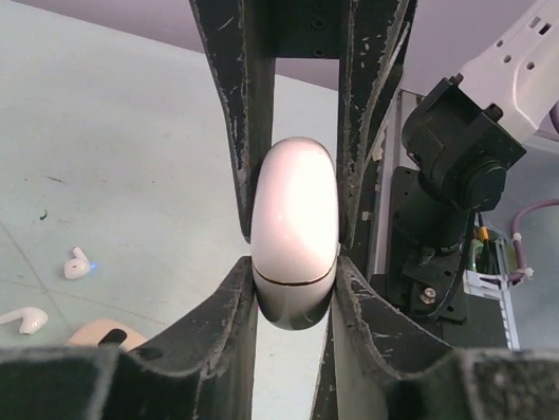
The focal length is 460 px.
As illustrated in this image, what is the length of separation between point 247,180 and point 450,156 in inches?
9.70

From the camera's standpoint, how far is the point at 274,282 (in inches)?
4.44

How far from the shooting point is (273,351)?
0.333 m

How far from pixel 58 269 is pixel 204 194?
144 mm

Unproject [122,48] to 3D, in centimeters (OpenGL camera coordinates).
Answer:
(-21.3, 21.9, -62.7)

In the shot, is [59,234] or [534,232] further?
[534,232]

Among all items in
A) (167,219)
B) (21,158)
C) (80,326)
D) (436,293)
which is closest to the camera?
(80,326)

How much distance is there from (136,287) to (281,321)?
0.261 m

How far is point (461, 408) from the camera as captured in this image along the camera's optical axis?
3.7cm

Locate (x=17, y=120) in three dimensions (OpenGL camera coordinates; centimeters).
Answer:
(-26.8, 9.2, -47.9)

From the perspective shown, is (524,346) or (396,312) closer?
(396,312)

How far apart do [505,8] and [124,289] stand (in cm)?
56.8

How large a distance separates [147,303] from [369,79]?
0.906ft

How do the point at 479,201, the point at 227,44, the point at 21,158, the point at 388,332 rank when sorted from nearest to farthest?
the point at 388,332 → the point at 227,44 → the point at 479,201 → the point at 21,158

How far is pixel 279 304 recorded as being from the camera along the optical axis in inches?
4.57

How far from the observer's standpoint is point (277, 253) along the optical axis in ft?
0.361

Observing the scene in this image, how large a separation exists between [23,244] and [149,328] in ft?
0.418

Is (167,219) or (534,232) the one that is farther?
(534,232)

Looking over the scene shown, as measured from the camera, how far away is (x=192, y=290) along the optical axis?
361mm

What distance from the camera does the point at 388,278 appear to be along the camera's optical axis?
1.285 ft

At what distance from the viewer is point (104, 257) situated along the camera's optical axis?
0.370m

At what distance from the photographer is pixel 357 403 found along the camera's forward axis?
78 millimetres

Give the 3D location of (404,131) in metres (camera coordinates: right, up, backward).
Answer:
(0.105, 0.066, -0.378)
